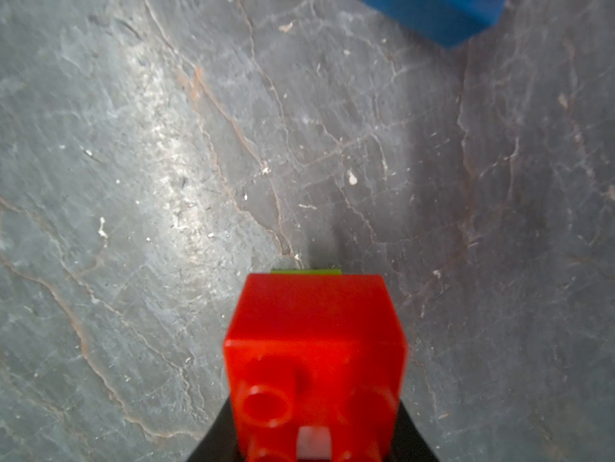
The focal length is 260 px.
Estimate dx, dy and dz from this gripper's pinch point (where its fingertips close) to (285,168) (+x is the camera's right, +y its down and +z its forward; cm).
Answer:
(-1.0, -7.1, 0.6)

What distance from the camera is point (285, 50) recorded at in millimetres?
89

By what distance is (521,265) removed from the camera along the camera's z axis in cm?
12.0

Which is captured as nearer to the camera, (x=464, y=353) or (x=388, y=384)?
(x=388, y=384)

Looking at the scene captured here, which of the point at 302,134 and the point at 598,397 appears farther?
the point at 598,397

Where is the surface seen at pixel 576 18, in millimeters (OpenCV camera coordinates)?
(96, -71, 89)

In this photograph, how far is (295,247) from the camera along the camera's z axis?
0.369 feet

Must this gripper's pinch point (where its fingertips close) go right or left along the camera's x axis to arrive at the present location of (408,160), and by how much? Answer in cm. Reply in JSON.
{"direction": "right", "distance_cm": 3.9}

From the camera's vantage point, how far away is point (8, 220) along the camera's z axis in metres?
0.104

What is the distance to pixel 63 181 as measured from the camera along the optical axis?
100 millimetres

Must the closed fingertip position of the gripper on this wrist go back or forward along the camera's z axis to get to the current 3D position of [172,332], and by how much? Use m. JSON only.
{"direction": "forward", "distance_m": 0.027}

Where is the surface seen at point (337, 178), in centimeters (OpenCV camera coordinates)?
(1.2, -2.0, 10.4)

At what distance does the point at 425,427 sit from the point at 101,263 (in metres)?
0.185

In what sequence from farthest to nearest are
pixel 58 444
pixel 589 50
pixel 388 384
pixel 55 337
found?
pixel 58 444 → pixel 55 337 → pixel 589 50 → pixel 388 384

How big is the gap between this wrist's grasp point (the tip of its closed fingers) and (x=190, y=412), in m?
0.087

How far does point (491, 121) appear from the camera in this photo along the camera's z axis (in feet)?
0.326

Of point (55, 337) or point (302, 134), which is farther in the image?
point (55, 337)

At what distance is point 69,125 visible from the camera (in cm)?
9.4

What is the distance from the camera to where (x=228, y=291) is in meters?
0.118

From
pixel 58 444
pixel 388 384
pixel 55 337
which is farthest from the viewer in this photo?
pixel 58 444

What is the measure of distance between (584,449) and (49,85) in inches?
12.71

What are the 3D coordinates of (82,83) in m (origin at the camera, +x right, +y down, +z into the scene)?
(-0.079, -0.048, 0.090)

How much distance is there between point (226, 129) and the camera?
0.097m

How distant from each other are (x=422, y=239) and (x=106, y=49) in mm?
137

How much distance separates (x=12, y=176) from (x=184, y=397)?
0.117 m
